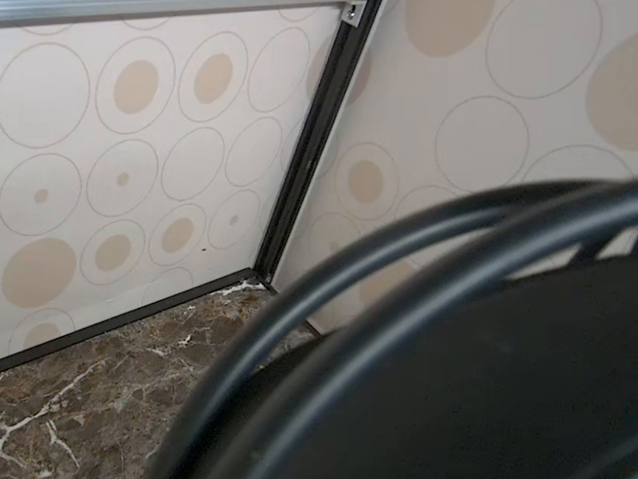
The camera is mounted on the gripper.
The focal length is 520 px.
Query: Am I right that the spot at <105, 309> is closer to the camera than the spot at <82, 204>, or not? (Y/N)
Result: N
Query: nearer the camera? the spot at <19, 236> or the spot at <188, 107>
Result: Going with the spot at <19, 236>.
Query: Along the viewing direction, how far away is the spot at <350, 1>? Roughly is fine.
Result: Maybe 72 centimeters.
Query: Depth of the spot at <22, 167> from the viewer? Roughly is fine.
Result: It's 50 centimeters away.
Query: Depth reading at the spot at <230, 160>? Roughly is fine.
Result: 76 centimeters or so.
